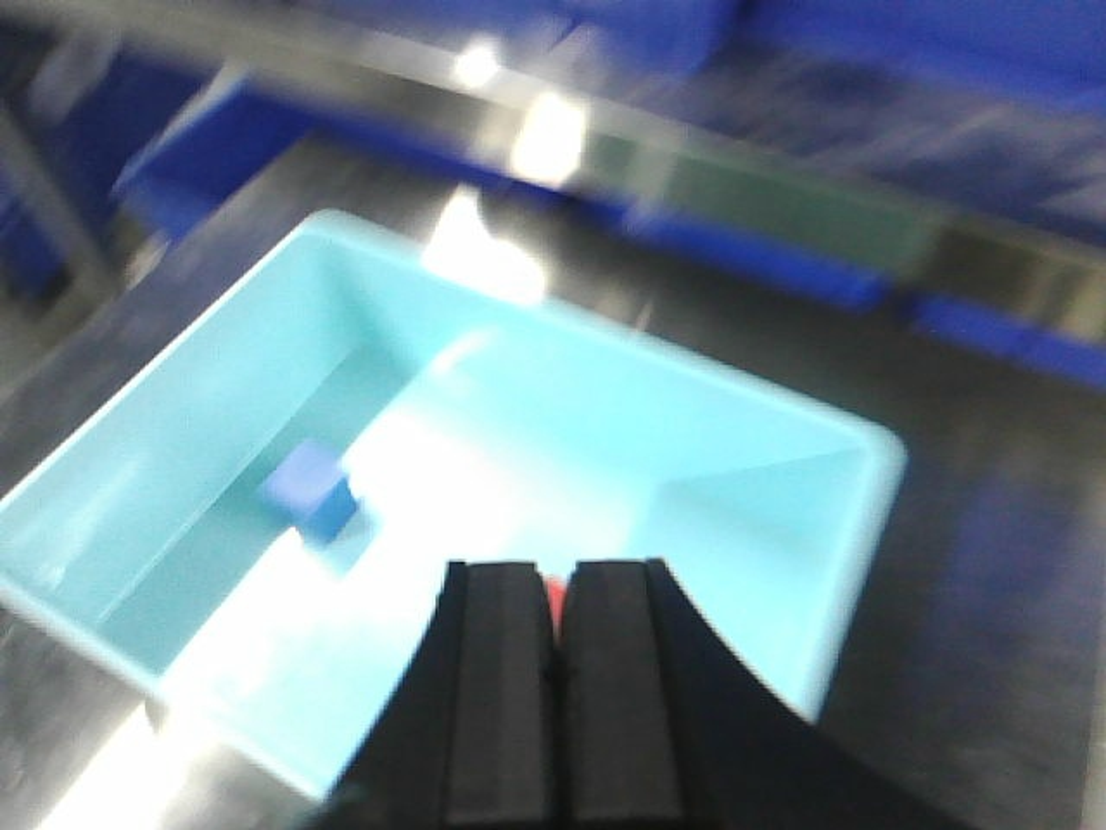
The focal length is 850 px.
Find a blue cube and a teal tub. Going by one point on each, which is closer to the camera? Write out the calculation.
Blue cube: pixel (305, 488), depth ≈ 42.7 cm
Teal tub: pixel (502, 427), depth ≈ 49.2 cm
Depths: 42.7 < 49.2
Closer to the camera: blue cube
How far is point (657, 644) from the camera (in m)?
0.096
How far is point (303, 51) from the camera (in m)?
0.586
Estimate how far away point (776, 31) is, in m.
0.593
